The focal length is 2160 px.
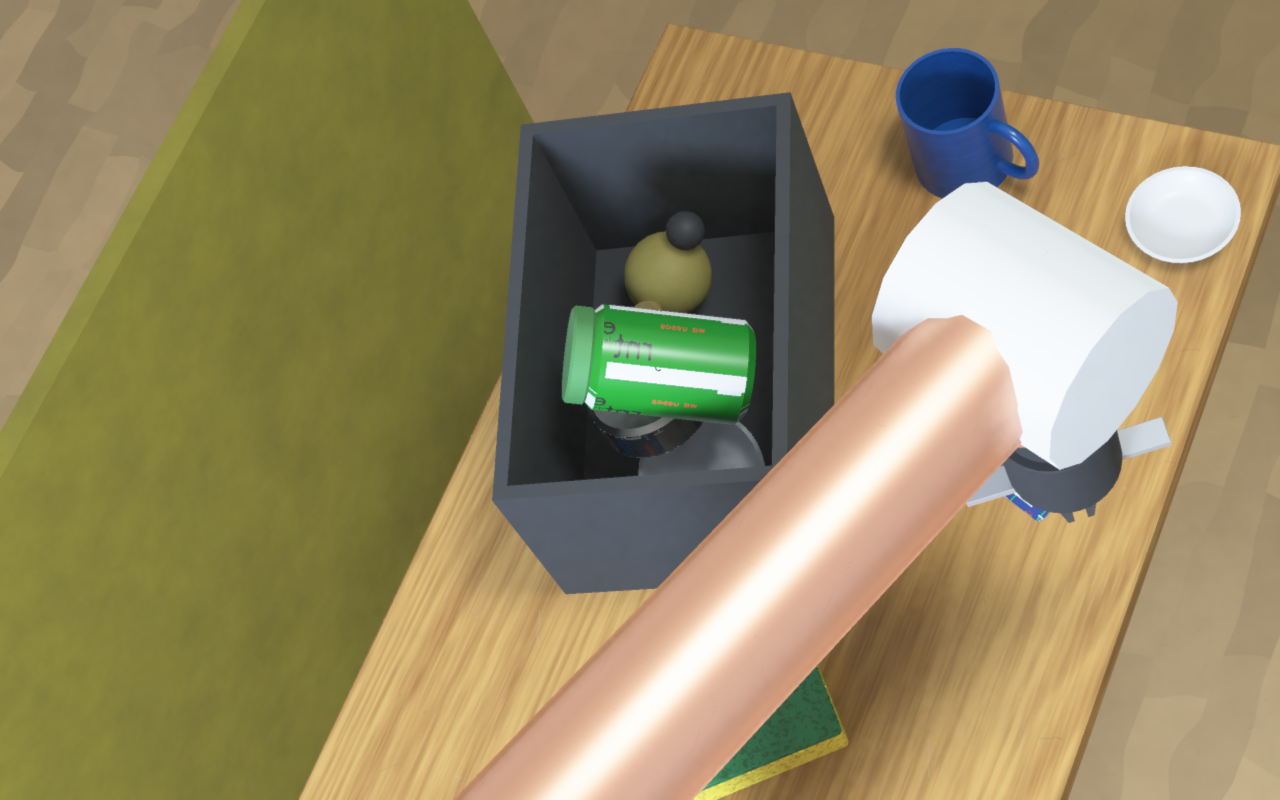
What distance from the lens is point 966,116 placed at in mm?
1673

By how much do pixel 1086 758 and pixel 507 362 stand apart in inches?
42.97

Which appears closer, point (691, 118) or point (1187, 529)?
point (691, 118)

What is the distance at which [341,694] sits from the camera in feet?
6.681

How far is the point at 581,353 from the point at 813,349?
18.2cm

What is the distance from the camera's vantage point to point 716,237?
1.686 metres

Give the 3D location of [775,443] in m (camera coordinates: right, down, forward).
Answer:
(0.088, 0.028, 1.403)

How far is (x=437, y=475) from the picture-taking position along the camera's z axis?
82.63 inches

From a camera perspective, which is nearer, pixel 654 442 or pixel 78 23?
pixel 654 442

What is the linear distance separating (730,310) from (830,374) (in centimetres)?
10.7

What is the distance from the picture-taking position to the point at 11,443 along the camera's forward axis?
153.1 centimetres

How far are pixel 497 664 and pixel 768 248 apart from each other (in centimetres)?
38.2

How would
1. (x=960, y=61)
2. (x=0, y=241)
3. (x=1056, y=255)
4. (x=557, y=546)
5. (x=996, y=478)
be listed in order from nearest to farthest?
1. (x=1056, y=255)
2. (x=996, y=478)
3. (x=557, y=546)
4. (x=960, y=61)
5. (x=0, y=241)

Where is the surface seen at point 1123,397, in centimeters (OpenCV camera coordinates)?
(24.9, -0.1, 111.3)

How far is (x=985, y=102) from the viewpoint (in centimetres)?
164.3

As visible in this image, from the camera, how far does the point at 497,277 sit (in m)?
2.108

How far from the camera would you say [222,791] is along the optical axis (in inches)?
74.38

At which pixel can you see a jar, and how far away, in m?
(659, 363), 1.446 m

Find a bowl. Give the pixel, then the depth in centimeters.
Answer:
(1183,214), 158.8 centimeters
